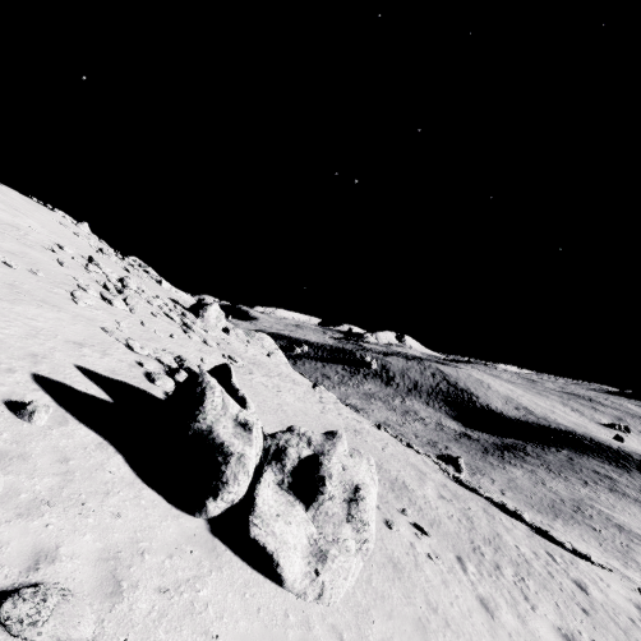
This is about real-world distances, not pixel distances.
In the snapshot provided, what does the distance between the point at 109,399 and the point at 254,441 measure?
4.43m

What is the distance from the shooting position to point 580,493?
52.1 m

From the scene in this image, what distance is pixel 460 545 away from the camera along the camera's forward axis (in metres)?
16.6

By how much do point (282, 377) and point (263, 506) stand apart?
977 inches

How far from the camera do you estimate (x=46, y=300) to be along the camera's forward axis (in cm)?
1530

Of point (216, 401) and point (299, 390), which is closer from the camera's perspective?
point (216, 401)

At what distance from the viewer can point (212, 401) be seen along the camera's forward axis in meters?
10.1

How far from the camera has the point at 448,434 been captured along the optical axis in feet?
259

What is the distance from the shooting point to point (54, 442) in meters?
8.56

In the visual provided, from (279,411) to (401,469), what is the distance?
25.3 ft

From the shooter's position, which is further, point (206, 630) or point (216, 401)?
point (216, 401)

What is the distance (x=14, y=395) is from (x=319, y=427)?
16346 mm

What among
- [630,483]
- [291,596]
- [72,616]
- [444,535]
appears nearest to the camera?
[72,616]

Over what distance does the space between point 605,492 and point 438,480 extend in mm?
46734

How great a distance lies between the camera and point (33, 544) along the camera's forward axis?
20.8 ft

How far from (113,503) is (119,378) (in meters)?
5.87

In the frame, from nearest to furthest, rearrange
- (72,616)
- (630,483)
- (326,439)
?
1. (72,616)
2. (326,439)
3. (630,483)

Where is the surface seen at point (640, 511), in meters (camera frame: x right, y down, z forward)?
(40.19, 23.83, 51.45)

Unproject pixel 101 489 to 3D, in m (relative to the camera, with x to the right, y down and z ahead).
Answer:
(-4.08, 3.14, 8.14)

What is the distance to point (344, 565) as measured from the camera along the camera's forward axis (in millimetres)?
9488

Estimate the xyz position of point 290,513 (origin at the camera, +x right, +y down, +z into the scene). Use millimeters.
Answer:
(-656, 4402, 9780)

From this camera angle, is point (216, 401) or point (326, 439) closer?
point (216, 401)

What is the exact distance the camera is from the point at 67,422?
9437 mm
